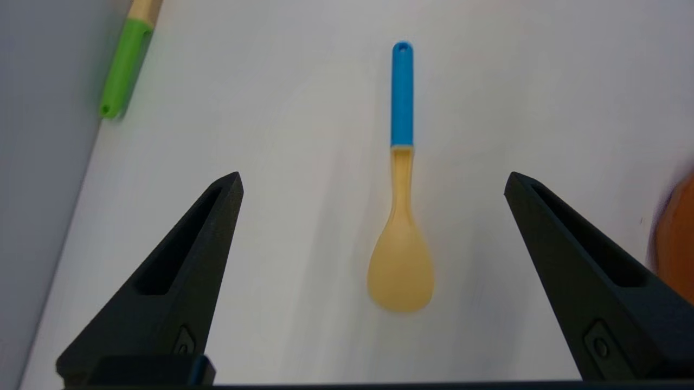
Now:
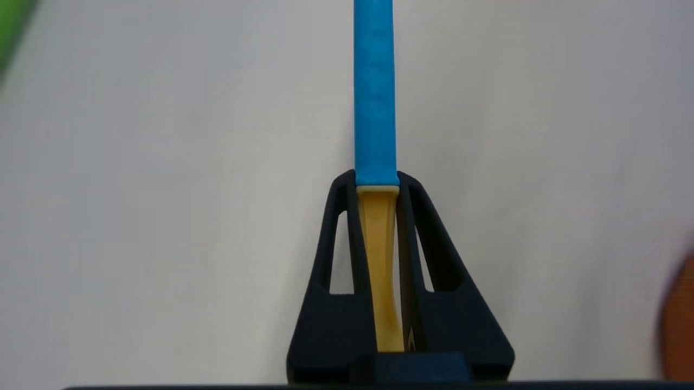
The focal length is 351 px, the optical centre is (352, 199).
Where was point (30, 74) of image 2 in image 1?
[145, 98]
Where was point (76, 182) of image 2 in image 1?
[180, 170]
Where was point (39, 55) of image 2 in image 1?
[150, 84]
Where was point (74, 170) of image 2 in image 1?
[178, 163]
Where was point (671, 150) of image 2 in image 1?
[648, 98]
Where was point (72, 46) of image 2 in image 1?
[170, 74]
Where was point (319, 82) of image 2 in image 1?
[348, 78]
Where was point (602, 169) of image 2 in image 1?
[586, 120]
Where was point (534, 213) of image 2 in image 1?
[529, 161]
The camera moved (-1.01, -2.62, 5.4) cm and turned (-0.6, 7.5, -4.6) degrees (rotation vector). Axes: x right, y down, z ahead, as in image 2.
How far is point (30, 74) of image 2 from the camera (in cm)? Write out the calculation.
Same point in image 1: (145, 98)
Lens distortion: small
Corrected for the turn = (145, 98) rotated by (0.6, -7.5, 4.6) degrees = (87, 65)
Parallax in x = 87 - 30 = 57 px
Pixels from centre = 87 - 352 = -265 px
Depth = (focal length * move right - pixels from centre * move ahead) / parallax = (351 * (-1.01) - (-265) * 5.4) / 57 = (-354.51 - (-1431)) / 57 = 1076.49 / 57 = 18.9 cm
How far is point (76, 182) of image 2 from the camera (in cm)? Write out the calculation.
Same point in image 1: (180, 170)
Lens distortion: small
Corrected for the turn = (180, 170) rotated by (0.6, -7.5, 4.6) degrees = (122, 147)
Parallax in x = 122 - 76 = 46 px
Pixels from centre = 122 - 352 = -230 px
Depth = (focal length * move right - pixels from centre * move ahead) / parallax = (351 * (-1.01) - (-230) * 5.4) / 46 = (-354.51 - (-1242)) / 46 = 887.49 / 46 = 19.3 cm
